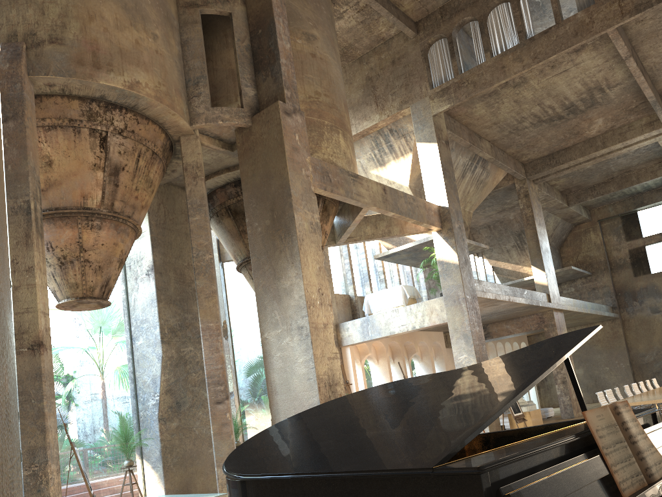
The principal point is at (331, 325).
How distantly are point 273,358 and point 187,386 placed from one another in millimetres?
2865

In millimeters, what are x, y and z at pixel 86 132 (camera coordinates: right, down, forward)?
(-3562, -2798, 8271)

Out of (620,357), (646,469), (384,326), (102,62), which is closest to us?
(646,469)

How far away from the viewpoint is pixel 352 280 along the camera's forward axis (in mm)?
18632

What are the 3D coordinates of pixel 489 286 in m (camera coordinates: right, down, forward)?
(4.60, -1.13, 16.47)

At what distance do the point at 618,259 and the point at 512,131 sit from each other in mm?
12870

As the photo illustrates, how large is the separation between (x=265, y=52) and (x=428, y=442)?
9723 millimetres

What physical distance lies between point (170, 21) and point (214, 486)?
8.45 m

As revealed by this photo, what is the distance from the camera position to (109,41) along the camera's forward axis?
8079 millimetres

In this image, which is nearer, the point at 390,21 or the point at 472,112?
the point at 390,21

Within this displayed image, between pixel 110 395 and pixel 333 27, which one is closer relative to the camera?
pixel 333 27

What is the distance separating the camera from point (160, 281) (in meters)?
11.0

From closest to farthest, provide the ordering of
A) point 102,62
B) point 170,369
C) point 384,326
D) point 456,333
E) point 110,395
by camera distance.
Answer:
point 102,62 < point 170,369 < point 456,333 < point 384,326 < point 110,395

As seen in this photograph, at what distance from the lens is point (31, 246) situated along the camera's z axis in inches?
277

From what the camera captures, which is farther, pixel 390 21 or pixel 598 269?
pixel 598 269

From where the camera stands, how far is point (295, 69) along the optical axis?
38.4ft

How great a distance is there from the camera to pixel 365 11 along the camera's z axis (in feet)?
48.9

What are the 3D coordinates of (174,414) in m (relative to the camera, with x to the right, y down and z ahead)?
(-3.03, 1.72, 10.98)

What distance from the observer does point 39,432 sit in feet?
22.0

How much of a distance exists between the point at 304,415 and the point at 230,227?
10.4 m

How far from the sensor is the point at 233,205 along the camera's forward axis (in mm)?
11895

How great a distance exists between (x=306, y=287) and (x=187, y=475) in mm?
4740

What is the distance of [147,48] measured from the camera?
8547 mm
